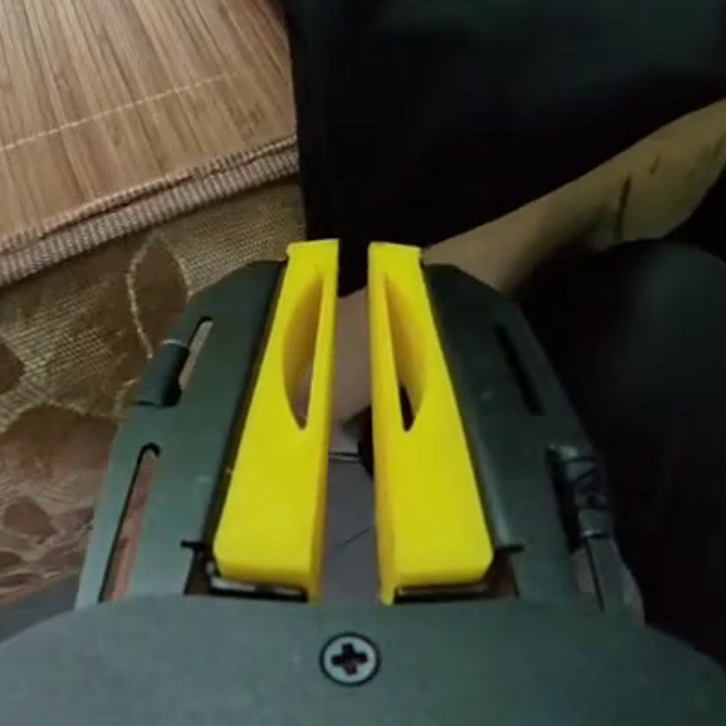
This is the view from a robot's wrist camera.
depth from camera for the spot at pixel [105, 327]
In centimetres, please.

It's 17.6cm away.

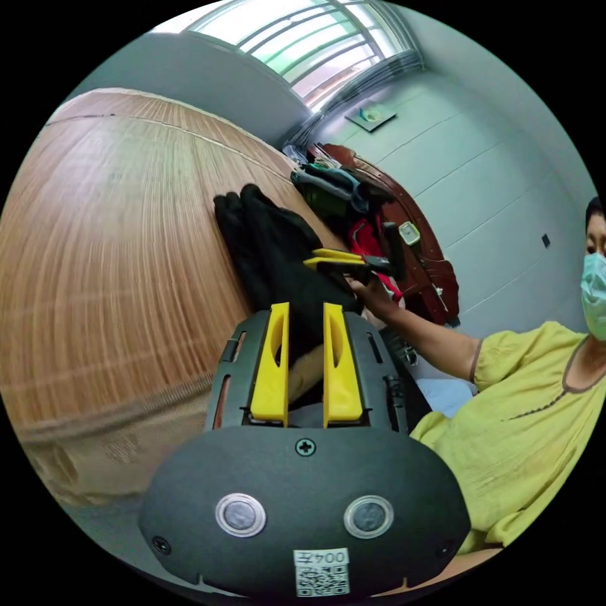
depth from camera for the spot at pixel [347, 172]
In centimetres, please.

It's 94.5cm away.

